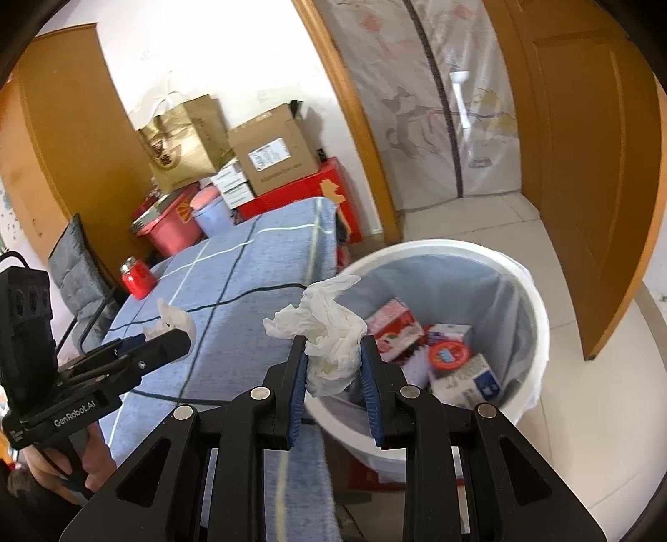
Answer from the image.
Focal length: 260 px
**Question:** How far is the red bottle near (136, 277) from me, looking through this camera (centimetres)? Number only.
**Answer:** 52.1

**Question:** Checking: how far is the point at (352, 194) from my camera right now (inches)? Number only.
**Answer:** 40.0

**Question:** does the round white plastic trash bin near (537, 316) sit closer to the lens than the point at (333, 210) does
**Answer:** Yes.

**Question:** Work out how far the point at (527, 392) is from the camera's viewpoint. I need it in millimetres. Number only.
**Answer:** 129

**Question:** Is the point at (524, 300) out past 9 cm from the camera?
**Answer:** Yes.

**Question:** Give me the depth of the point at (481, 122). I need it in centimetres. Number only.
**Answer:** 91.3

